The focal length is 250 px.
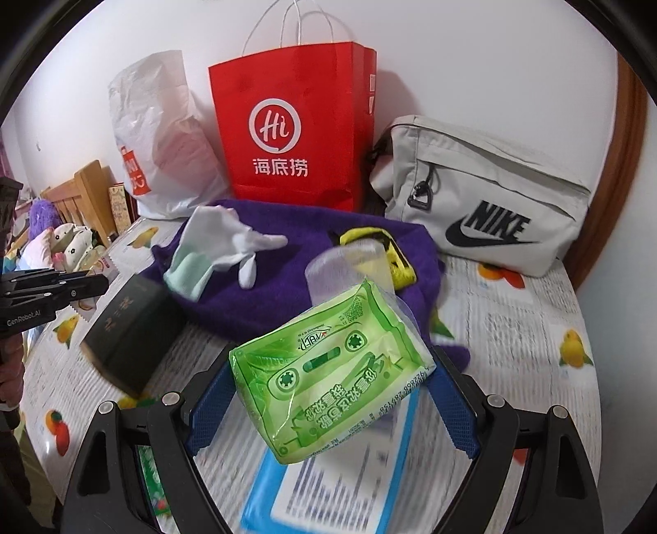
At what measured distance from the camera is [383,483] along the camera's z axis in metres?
0.114

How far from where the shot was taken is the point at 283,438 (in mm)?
80

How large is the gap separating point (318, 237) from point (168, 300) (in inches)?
8.59

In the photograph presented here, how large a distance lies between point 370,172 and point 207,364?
1.184 ft

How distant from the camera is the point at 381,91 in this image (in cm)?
32.7

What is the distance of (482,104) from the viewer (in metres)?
0.286

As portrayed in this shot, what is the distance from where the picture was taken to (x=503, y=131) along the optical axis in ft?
0.989

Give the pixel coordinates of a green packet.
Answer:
[152,485]

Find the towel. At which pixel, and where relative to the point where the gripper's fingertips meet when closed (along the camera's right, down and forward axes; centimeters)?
[288, 296], offset (-5.3, -1.7, 15.7)

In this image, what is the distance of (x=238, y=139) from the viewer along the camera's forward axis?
0.331m

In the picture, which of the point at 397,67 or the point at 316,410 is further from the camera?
the point at 397,67

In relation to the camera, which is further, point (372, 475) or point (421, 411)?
point (421, 411)

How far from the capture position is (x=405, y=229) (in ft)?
1.054

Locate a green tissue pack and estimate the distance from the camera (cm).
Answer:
(329, 378), 9.1 cm

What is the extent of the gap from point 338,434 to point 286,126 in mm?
348

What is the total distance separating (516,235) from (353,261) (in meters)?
0.230

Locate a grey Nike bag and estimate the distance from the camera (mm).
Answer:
(485, 197), 267 mm

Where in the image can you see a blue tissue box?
(329,489)

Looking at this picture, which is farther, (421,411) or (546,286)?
(546,286)

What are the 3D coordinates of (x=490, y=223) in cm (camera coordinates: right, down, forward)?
(20.4, -7.3, 27.8)

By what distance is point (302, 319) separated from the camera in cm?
10.5

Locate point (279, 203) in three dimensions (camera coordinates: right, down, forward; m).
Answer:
(-0.082, -0.116, 0.368)
